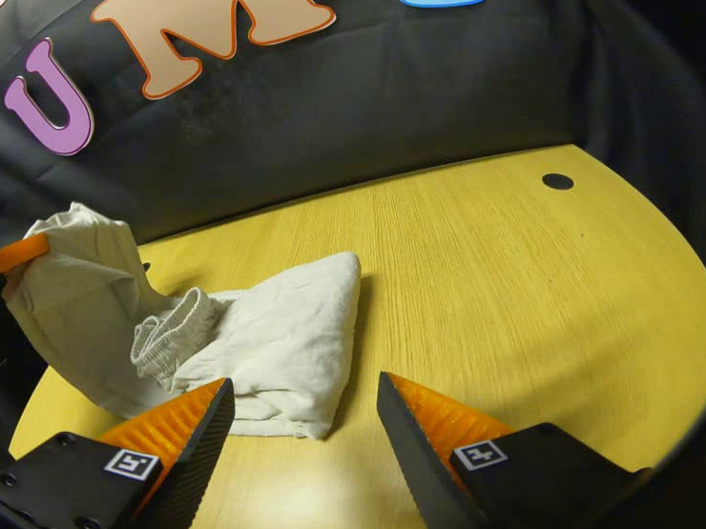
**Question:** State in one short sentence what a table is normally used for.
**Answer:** A table is normally used for putting things on or working at.

**Question:** Could you figure out which of the black cloth wall at (x=356, y=95) and pixel (x=341, y=435) is farther away?
**Answer:** The black cloth wall at (x=356, y=95).

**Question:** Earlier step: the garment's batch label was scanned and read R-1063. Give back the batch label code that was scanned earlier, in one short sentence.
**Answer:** The scanned batch label code was R-1063.

**Question:** which one is more distant the yellow wooden table at (x=509, y=305) or the tabletop at (x=557, y=181)
**Answer:** The tabletop.

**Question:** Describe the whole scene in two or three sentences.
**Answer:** A pale, partly folded piece of fabric lies on the left side of a yellowish table, with one end lifted up near an orange-tipped object at the left edge. Two black and orange gripper fingers reach in from the bottom of the view. Behind the table hangs a dark covering with large colourful letters on it.

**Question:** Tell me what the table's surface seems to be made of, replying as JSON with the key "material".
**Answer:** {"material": "wood or wood-effect laminate"}

**Question:** What is the distance between the camera and the point at (x=270, y=348)?
**Answer:** 253 mm.

**Question:** i need the depth for pixel (x=367, y=350)
**Answer:** 298 mm.

